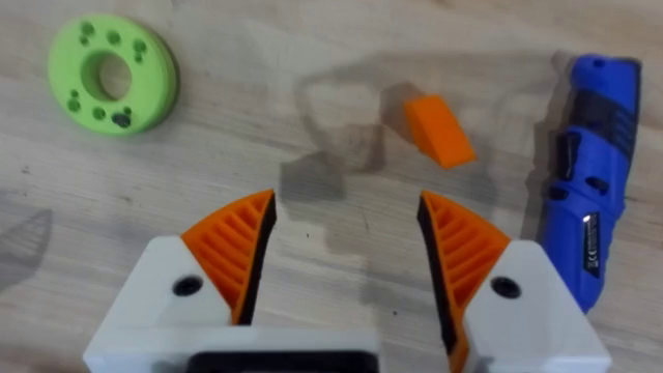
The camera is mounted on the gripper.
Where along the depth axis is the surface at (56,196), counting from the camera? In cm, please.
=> About 32.2 centimeters from the camera.
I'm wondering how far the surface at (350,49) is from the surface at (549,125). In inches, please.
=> They're about 6.7 inches apart.
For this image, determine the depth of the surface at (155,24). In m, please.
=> About 0.291 meters.
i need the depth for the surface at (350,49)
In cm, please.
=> 29.2 centimeters or so.
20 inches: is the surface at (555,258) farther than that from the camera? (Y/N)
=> N
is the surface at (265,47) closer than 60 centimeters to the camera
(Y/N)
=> Y
